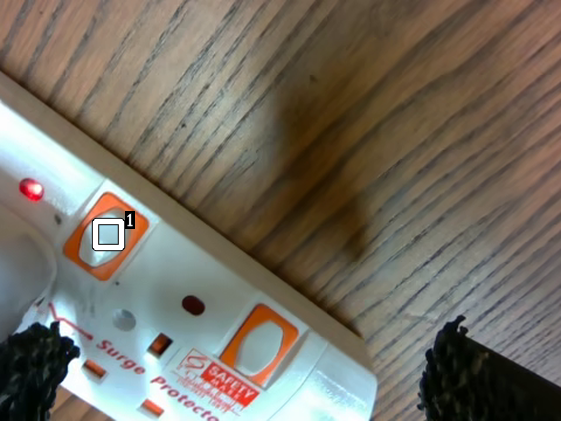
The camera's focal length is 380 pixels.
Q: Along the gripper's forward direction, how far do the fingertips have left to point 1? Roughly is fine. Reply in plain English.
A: To be level with point 1, the gripper must still advance 22 millimetres.
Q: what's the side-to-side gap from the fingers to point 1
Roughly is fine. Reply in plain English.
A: Lining my fingers up with point 1 takes a sideways move of 39 millimetres left.
